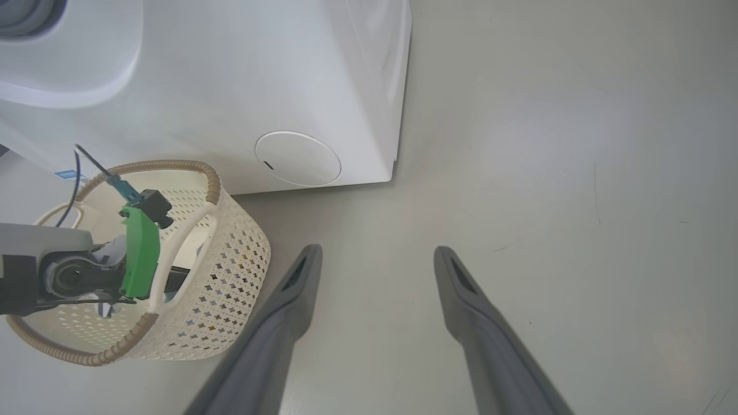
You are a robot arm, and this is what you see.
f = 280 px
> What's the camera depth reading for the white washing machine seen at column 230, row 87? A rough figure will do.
27 cm.
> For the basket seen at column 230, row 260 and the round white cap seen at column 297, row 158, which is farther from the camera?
The round white cap.
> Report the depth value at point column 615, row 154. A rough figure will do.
32 cm.
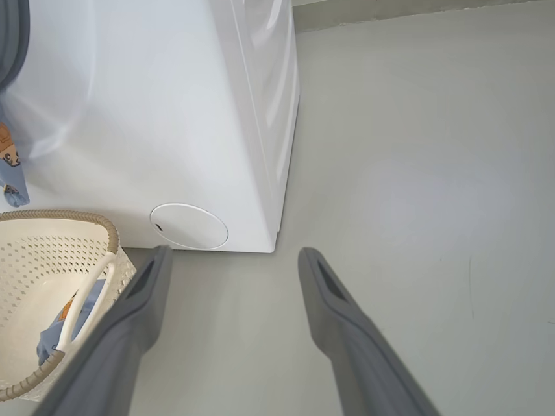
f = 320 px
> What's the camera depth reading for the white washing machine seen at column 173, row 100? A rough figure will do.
26 cm.
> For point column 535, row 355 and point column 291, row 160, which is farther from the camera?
Point column 291, row 160.
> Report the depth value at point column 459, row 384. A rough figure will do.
35 cm.
